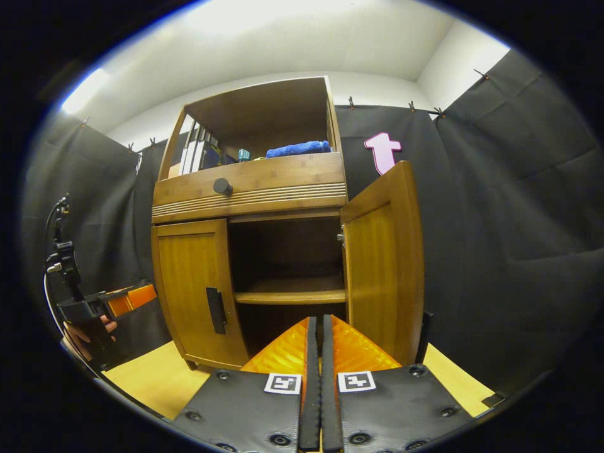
Who's farther from the camera here, pixel (x=413, y=294) or pixel (x=385, y=228)?
A) pixel (x=385, y=228) B) pixel (x=413, y=294)
A)

Who's farther from the camera here, pixel (x=201, y=326) or pixel (x=216, y=138)?
A) pixel (x=216, y=138) B) pixel (x=201, y=326)
A)

Who's farther from the camera here, pixel (x=195, y=172) or pixel (x=401, y=320)?
A) pixel (x=401, y=320) B) pixel (x=195, y=172)
B)

how far away is pixel (x=440, y=279) from the camera in this shot
A) 0.793 metres B) 0.478 metres
A)

